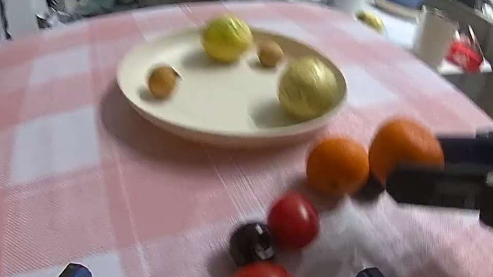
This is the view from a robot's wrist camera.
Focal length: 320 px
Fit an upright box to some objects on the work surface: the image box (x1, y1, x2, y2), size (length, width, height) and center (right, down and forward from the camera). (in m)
1. red cherry tomato: [267, 192, 319, 249], [0.026, 0.023, 0.025], [0.024, 0.048, 0.163] m

